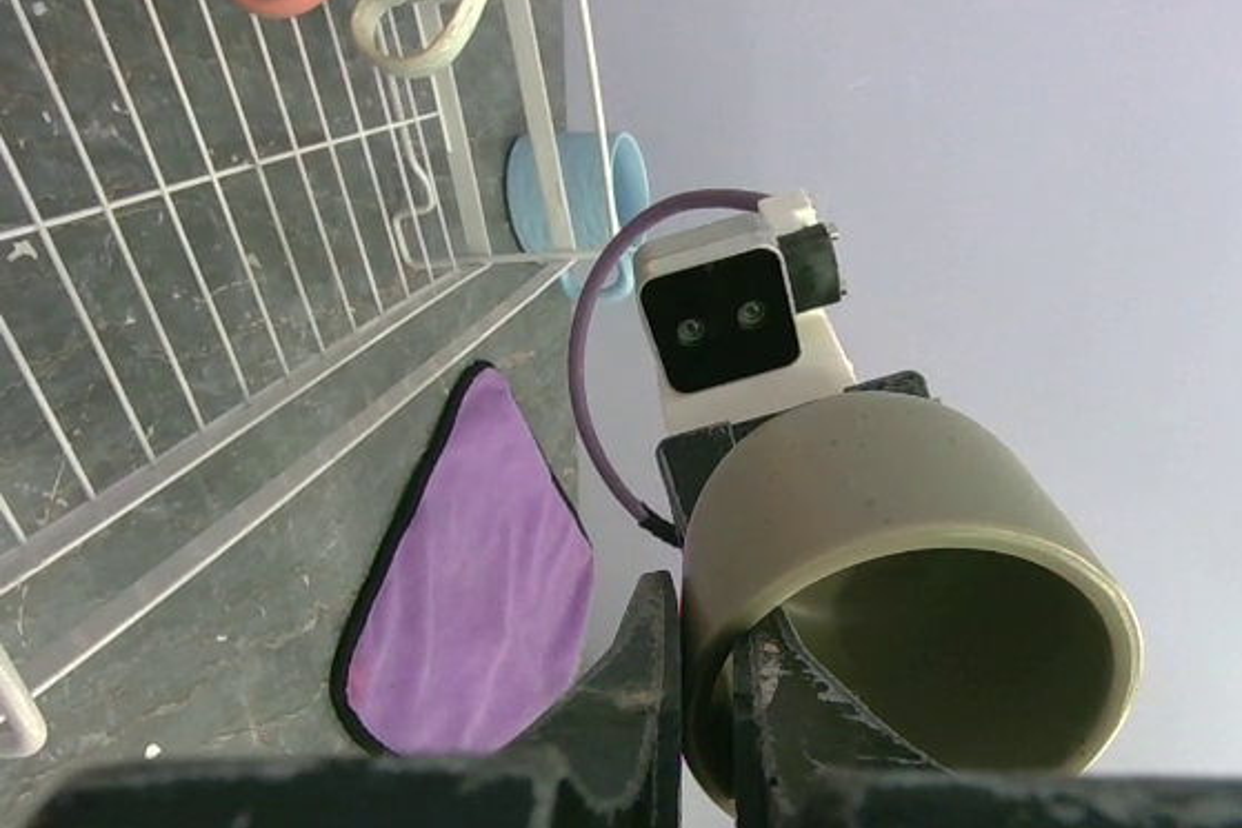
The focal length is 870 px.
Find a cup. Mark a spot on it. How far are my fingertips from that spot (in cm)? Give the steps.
Where the fingertips would meet: at (710, 585), depth ≈ 14.9 cm
Cup: at (867, 513), depth ≈ 11.6 cm
Ahead = object depth - fingertip depth = 11.6 - 14.9 = -3.3 cm
Right of the fingertips ≈ 2.2 cm
Down from the fingertips ≈ -1.4 cm
Distance = √(ahead² + right² + down²) = √((-3.3)² + 2.2² + (-1.4)²) = 4.2 cm
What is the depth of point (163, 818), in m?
0.03
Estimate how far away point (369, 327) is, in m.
0.50
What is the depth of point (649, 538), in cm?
85.3
